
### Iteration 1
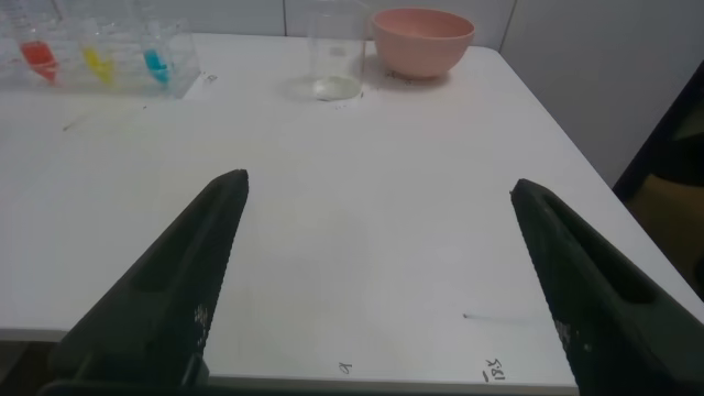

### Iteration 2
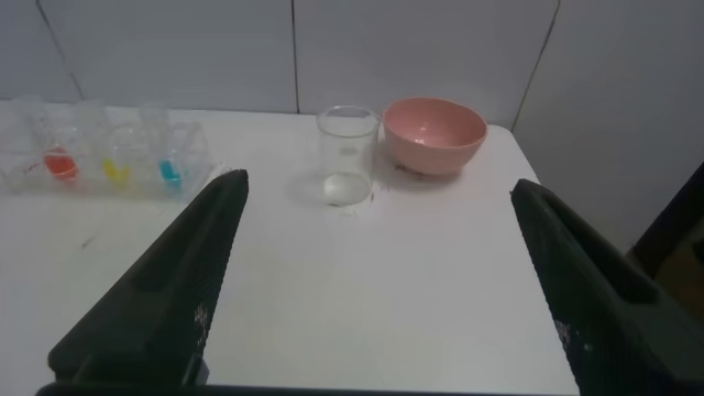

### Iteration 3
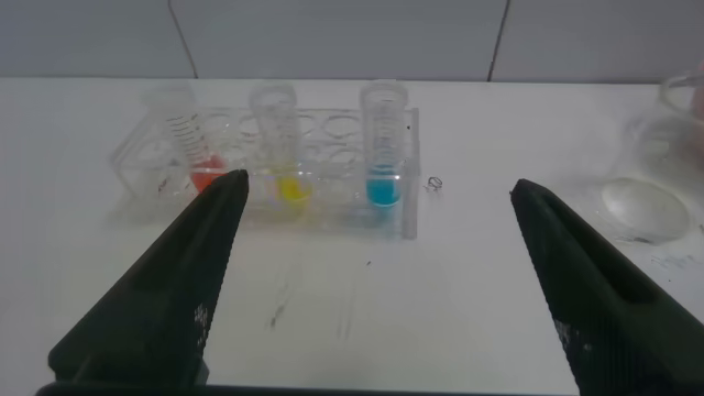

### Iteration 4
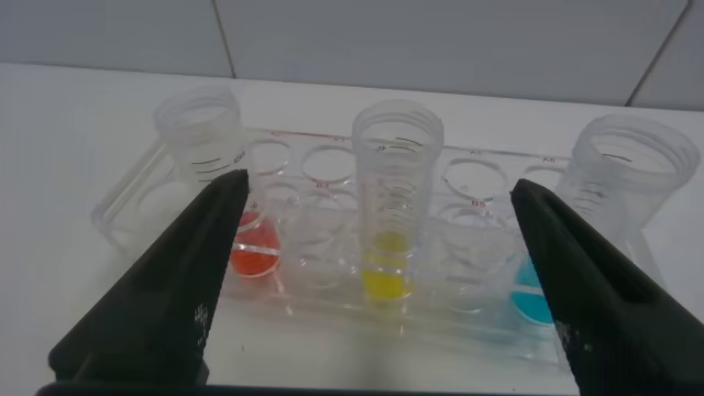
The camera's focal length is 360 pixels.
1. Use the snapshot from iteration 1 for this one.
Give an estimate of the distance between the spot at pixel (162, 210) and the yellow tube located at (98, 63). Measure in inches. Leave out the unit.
10.6
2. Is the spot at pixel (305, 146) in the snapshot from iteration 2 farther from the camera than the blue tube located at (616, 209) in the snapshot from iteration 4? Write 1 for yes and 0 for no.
1
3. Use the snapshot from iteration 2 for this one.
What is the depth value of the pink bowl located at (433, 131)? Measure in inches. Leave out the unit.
22.3
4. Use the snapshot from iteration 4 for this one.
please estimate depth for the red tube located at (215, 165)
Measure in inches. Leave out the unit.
5.3
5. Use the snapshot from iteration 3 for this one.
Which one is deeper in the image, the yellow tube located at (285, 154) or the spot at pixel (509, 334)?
yellow tube located at (285, 154)
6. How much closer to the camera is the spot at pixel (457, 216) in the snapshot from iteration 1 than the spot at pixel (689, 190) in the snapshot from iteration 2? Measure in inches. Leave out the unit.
16.1
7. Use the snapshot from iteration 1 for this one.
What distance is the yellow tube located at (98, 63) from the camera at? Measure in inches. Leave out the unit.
17.3
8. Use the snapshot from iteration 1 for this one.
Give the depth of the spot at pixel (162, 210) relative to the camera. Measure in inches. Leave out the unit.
12.2
